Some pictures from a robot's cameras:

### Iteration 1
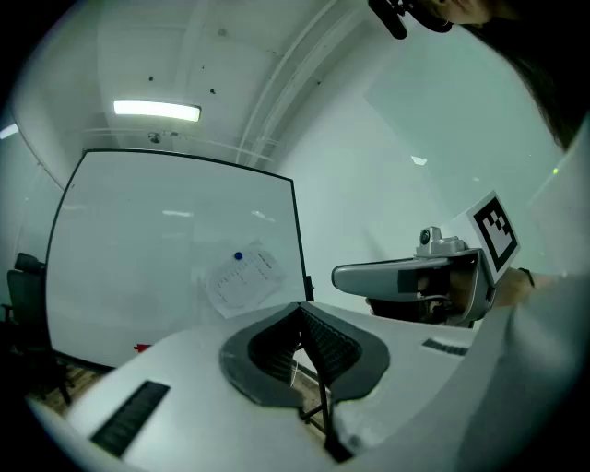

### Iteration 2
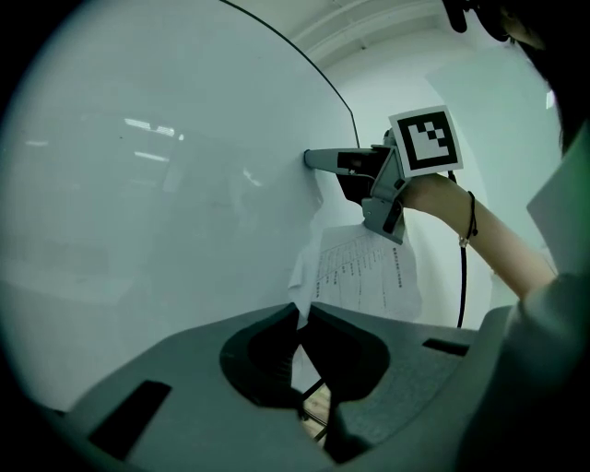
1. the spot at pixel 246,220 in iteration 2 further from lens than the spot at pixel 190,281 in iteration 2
Yes
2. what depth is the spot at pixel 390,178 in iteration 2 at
Around 0.124m
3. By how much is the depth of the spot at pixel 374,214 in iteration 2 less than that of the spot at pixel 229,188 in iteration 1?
0.425m
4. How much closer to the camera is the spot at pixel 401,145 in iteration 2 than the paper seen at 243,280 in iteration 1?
0.409m
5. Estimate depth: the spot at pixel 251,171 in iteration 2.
Around 0.138m
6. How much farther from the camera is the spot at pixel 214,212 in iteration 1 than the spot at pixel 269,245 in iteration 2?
0.376m
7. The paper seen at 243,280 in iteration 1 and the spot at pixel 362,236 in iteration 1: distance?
Around 0.797m
